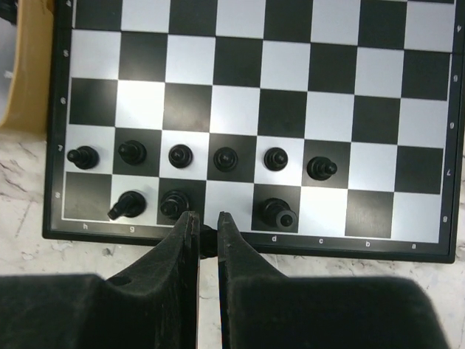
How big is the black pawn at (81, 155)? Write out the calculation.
Real size ≈ 1.6 cm
Edge pixels: (75, 149), (93, 167)
Apparent size = √((93 − 75)² + (167 − 149)²) = 25 px
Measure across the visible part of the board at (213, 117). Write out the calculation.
Real size ≈ 27.7 cm
Edge pixels: (50, 109), (462, 131)
Apparent size = √((462 − 50)² + (131 − 109)²) = 413 px
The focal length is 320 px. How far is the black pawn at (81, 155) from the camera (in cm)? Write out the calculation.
Depth = focal length × real size ÷ apparent size = 320 × 1.6 ÷ 25 = 20.5 cm
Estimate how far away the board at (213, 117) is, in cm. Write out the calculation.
Depth = focal length × real size ÷ apparent size = 320 × 27.7 ÷ 413 = 21.5 cm
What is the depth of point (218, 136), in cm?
21.3
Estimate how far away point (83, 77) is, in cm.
21.3
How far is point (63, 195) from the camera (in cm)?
21.4
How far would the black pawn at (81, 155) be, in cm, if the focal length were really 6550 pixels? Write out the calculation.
Depth = focal length × real size ÷ apparent size = 6550 × 1.6 ÷ 25 = 419.2 cm
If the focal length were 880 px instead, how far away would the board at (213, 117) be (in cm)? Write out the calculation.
Depth = focal length × real size ÷ apparent size = 880 × 27.7 ÷ 413 = 59.0 cm
